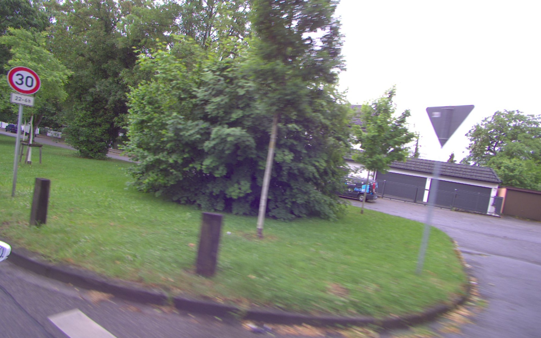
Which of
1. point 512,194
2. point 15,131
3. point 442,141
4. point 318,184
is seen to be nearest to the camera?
point 442,141

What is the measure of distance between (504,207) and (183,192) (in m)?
28.4

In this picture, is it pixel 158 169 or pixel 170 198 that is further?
pixel 170 198

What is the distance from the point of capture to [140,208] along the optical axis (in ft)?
24.2

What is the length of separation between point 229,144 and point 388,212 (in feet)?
47.0

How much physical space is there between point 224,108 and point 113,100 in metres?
17.7

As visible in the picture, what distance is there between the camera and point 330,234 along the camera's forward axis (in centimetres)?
797

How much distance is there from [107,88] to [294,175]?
19.8 metres

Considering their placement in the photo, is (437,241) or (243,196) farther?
(437,241)

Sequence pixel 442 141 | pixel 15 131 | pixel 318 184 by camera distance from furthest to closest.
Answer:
pixel 15 131 → pixel 318 184 → pixel 442 141

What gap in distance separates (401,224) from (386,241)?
5025mm

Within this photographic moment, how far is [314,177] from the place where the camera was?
10610mm

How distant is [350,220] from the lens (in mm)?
11341

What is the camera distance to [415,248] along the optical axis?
24.9 feet

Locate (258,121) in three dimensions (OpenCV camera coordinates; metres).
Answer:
(-0.40, -1.59, 8.39)

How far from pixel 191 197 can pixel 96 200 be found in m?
2.78

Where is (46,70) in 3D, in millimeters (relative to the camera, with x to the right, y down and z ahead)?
(-10651, -4843, 13178)

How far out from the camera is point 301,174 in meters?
10.4

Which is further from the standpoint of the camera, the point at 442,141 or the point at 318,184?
the point at 318,184

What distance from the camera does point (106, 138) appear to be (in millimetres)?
24681

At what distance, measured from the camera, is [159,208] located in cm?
794

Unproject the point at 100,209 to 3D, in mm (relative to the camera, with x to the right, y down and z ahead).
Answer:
(-4018, 753, 6522)

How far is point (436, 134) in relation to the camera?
4986 mm
